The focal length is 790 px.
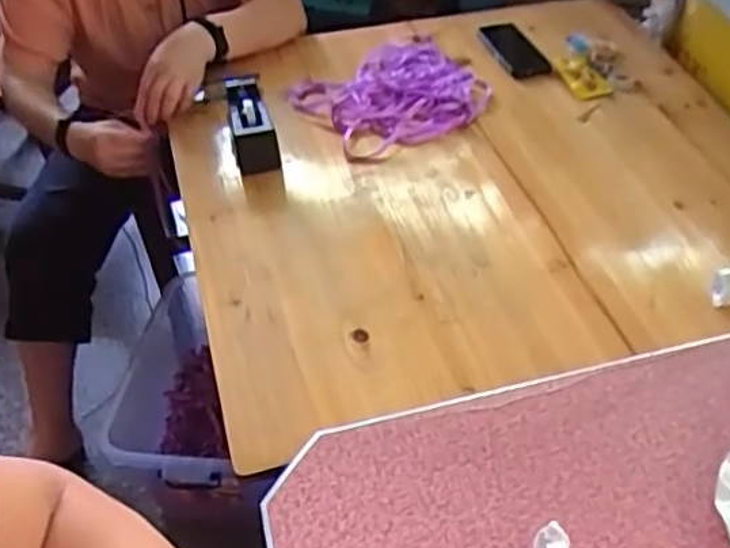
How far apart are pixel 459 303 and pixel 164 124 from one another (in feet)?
1.930

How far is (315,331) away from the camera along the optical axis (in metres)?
0.945

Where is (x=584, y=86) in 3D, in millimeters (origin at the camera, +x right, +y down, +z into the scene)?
(339, -287, 1214)

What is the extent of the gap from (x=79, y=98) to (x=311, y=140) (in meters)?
0.775

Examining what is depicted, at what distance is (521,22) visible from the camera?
1.319 meters

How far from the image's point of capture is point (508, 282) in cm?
99.3

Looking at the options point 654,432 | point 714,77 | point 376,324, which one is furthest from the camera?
point 714,77

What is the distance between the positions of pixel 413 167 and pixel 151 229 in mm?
802

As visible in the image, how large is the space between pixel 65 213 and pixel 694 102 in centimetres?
110.4

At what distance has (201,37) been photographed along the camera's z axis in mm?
1303

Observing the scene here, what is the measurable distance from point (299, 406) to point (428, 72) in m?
0.606

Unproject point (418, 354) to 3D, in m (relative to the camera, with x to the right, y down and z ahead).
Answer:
(0.063, 0.095, 0.909)

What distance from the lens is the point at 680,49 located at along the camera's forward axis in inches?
50.34

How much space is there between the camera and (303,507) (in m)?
0.745

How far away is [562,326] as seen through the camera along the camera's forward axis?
956 millimetres

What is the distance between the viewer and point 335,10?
8.111ft

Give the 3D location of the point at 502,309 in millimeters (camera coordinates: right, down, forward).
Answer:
(174, 46, 980)

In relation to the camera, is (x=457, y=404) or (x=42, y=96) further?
(x=42, y=96)

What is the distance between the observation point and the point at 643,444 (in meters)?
0.765

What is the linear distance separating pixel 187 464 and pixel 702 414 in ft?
2.923

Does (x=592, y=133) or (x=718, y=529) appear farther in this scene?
(x=592, y=133)

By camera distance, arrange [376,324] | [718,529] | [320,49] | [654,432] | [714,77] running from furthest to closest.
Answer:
[320,49], [714,77], [376,324], [654,432], [718,529]

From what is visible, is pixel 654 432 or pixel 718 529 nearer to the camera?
pixel 718 529
